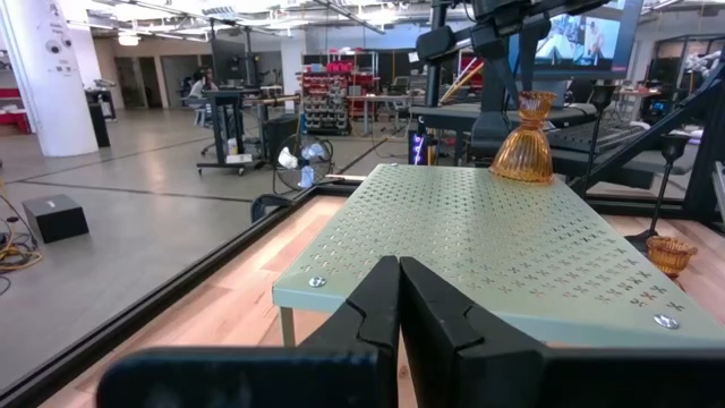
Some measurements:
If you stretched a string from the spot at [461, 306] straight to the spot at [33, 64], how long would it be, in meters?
Estimated: 4.515 meters.

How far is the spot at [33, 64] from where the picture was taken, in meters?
I'd say 3.222 meters.

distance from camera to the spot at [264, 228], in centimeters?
Around 51.4 centimeters.

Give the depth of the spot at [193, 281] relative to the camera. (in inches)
Its depth is about 15.8 inches.

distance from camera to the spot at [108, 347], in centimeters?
32.0 centimeters or so.

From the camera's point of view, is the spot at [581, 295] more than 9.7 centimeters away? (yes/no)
yes

